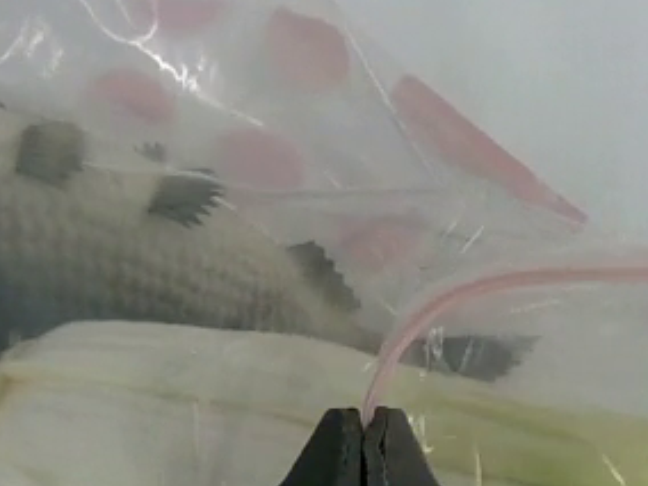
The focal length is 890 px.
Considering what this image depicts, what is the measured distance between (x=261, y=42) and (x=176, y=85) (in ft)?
0.102

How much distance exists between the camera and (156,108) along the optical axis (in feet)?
0.879

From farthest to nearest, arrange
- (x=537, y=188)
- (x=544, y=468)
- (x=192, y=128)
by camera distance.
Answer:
1. (x=537, y=188)
2. (x=192, y=128)
3. (x=544, y=468)

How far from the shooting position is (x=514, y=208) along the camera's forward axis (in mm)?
305

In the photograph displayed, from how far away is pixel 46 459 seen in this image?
211 millimetres

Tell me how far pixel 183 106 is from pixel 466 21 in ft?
0.357

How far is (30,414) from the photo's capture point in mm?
212

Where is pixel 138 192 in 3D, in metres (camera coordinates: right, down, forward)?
(-0.051, -0.014, 0.252)

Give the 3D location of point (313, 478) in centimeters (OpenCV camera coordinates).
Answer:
(-0.1, 2.9, 10.8)

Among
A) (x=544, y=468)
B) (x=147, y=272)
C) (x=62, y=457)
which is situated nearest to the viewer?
(x=544, y=468)

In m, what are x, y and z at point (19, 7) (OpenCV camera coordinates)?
(-0.085, -0.065, 0.259)

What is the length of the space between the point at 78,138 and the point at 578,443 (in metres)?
0.160

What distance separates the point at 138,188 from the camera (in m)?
0.253

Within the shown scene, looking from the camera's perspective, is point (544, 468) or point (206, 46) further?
point (206, 46)

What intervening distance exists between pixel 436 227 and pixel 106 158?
0.343 ft

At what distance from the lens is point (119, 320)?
237 mm

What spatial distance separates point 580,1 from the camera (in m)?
0.339

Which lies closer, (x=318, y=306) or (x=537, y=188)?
(x=318, y=306)

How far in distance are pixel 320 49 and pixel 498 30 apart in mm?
72

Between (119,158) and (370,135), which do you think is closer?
(119,158)

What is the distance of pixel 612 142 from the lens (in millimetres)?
330

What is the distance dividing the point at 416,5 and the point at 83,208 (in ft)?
0.451

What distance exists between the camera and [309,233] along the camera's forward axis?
0.884ft
